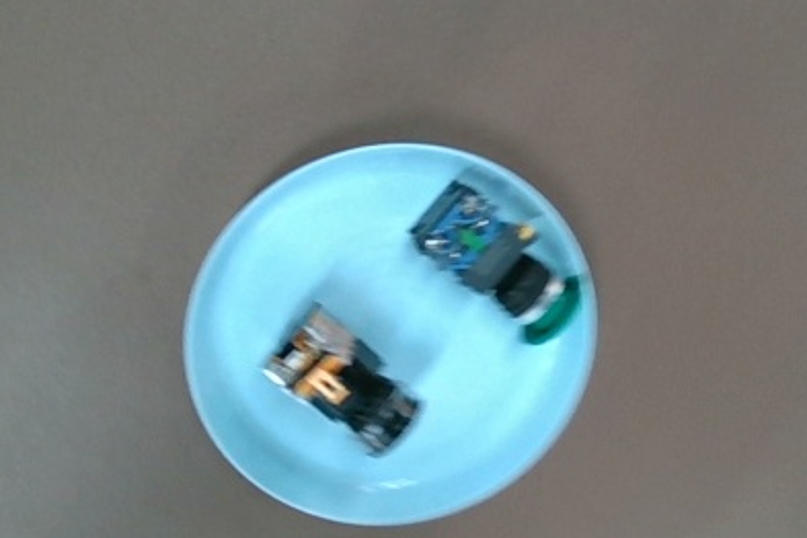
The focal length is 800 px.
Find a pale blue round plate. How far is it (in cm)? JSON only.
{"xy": [323, 237], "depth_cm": 35.4}
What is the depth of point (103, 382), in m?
0.35
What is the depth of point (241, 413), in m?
0.37
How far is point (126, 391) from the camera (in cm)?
35.5
